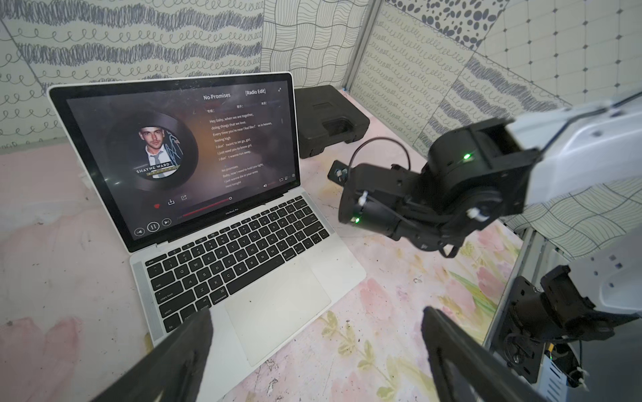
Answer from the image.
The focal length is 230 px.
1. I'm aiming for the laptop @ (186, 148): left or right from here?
left
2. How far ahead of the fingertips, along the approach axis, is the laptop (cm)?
25.5 cm
